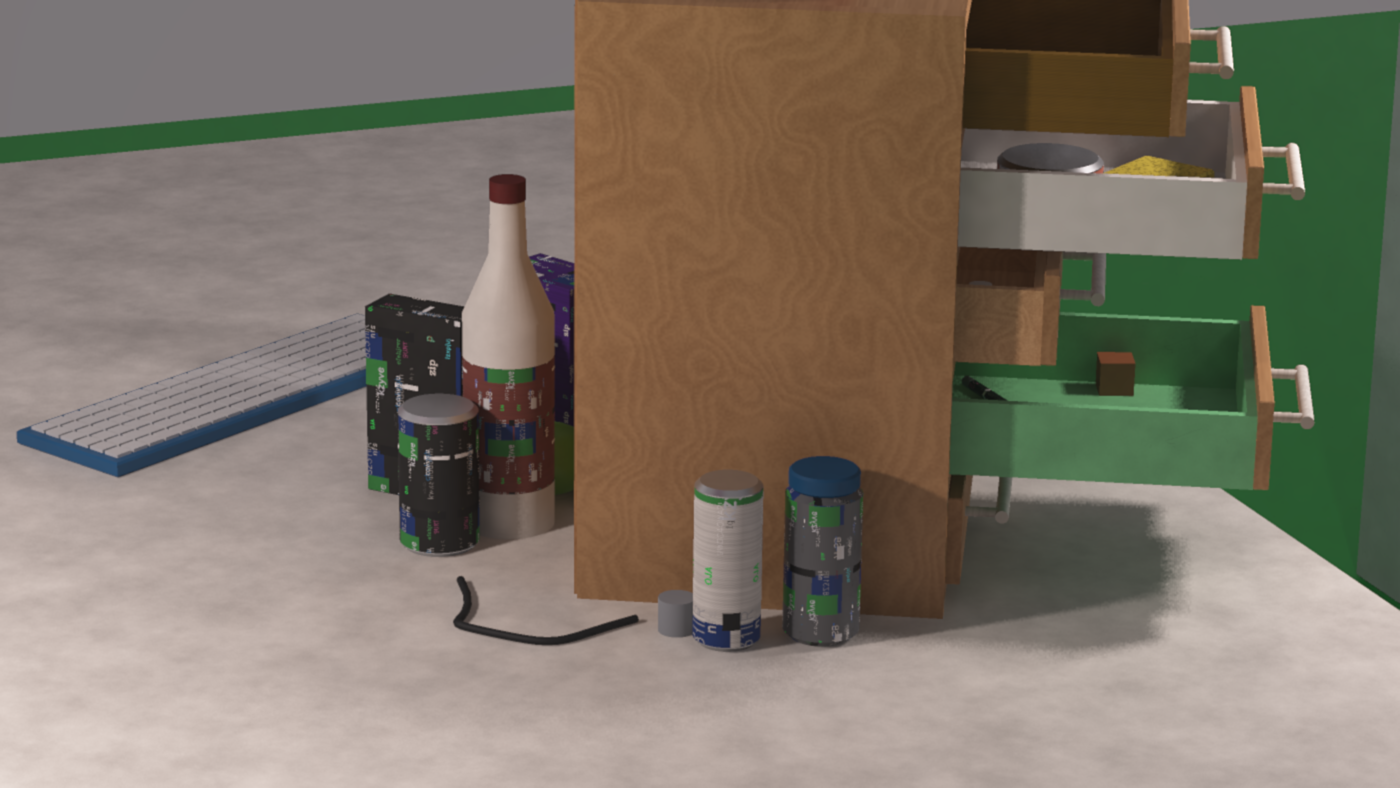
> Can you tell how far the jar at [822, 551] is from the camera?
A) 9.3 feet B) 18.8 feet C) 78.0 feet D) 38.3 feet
A
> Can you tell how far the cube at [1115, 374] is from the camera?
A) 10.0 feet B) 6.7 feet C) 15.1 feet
A
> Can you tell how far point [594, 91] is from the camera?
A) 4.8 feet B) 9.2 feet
B
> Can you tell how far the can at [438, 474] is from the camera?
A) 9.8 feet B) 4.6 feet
A
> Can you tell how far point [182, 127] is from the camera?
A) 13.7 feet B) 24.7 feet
B
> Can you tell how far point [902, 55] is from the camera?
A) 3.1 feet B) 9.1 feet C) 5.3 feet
B
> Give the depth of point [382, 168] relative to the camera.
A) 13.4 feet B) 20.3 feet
A
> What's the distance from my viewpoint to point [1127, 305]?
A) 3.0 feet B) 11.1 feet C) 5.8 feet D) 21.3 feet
D
